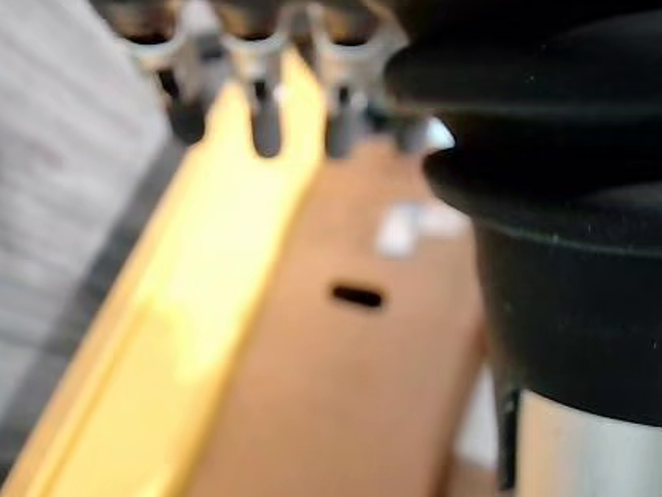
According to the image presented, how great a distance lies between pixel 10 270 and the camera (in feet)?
1.74

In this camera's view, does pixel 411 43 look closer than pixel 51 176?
Yes

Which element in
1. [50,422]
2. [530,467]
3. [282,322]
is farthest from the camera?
[282,322]

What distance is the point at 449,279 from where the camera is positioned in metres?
0.48

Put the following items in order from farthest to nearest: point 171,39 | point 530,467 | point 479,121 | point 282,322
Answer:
point 282,322
point 171,39
point 530,467
point 479,121

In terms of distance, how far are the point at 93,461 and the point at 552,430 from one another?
0.48 m

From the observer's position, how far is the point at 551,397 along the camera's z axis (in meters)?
0.07

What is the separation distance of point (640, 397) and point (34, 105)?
2.076ft

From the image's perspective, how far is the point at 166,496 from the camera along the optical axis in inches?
19.84

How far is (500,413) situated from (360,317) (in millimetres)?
418

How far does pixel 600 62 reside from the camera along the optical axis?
0.176 feet

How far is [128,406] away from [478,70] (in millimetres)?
490

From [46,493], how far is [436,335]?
0.38 meters

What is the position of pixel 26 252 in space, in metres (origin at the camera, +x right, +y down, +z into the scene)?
(-0.365, 0.005, 0.543)

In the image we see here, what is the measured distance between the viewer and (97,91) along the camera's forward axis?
23.26 inches

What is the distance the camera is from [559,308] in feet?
0.22

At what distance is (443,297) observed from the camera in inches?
18.64

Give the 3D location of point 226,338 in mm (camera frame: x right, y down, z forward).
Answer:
(-120, 104, 543)

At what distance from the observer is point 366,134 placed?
13.5cm

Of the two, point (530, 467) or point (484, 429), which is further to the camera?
point (484, 429)

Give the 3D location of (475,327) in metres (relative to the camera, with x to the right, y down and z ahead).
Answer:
(0.129, 0.072, 0.452)

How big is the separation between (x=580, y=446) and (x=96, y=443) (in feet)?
1.55

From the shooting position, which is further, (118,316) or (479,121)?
(118,316)
